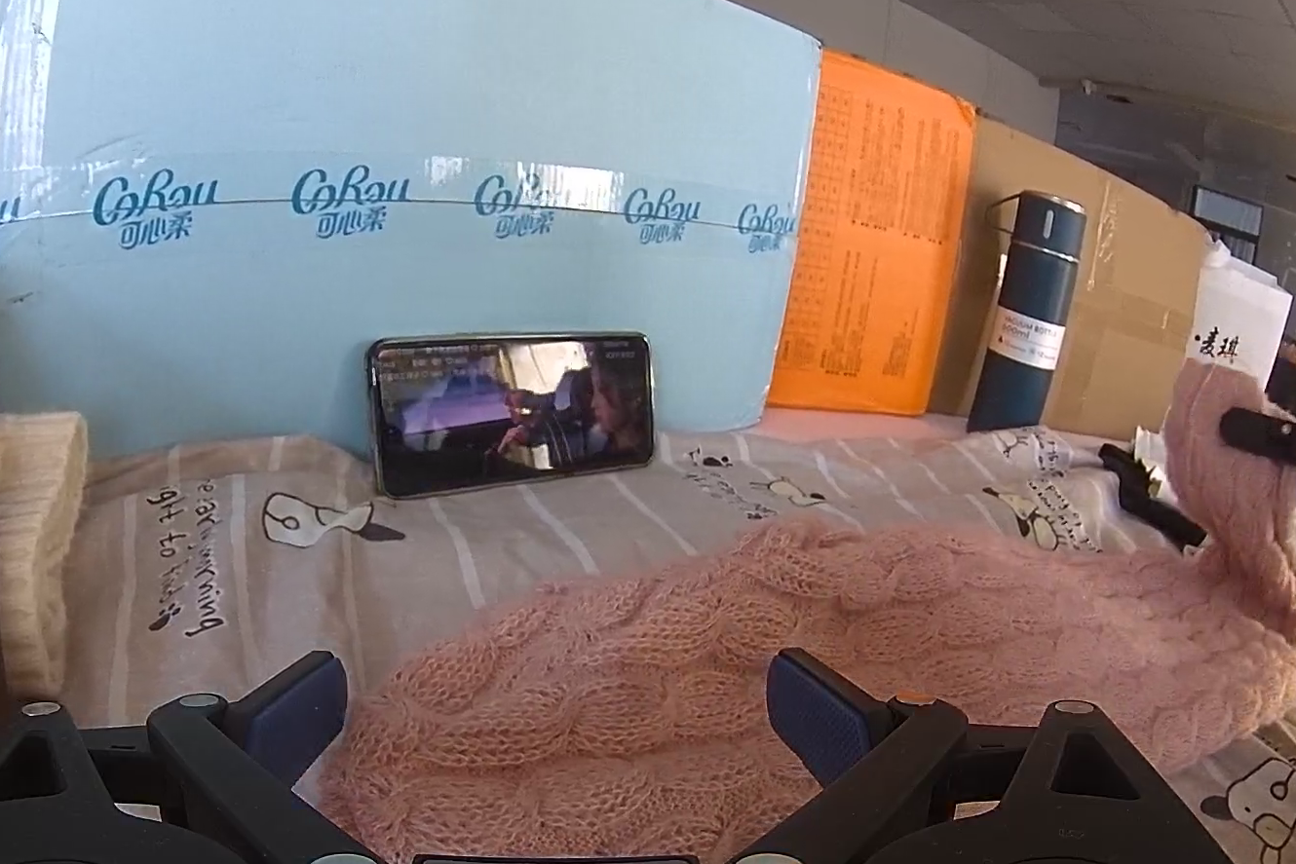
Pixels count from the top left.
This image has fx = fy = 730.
| distance camera to the phone | 35 centimetres |
| lens-to-pink knit sweater distance | 19 centimetres |
| the phone aperture needed | 7 centimetres |
